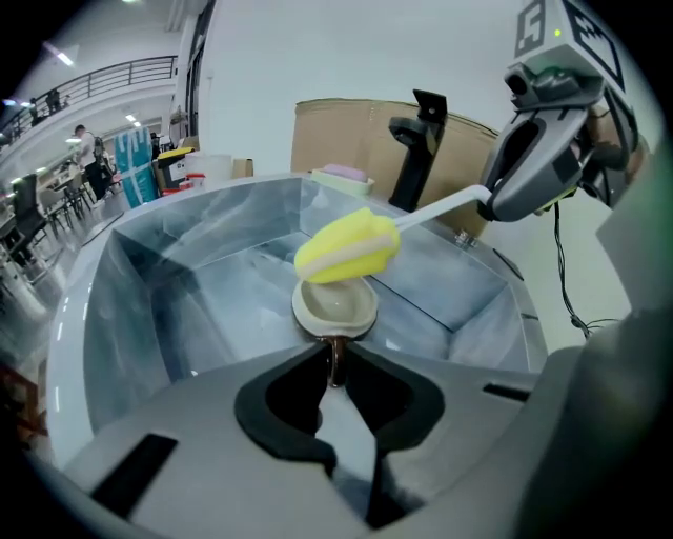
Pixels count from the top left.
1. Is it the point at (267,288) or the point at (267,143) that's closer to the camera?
point at (267,288)
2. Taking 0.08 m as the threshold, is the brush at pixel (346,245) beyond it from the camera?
Yep.
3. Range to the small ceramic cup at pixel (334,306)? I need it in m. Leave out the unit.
0.18
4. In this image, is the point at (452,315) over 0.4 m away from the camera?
Nope.
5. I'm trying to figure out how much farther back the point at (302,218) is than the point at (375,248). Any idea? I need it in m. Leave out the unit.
0.25
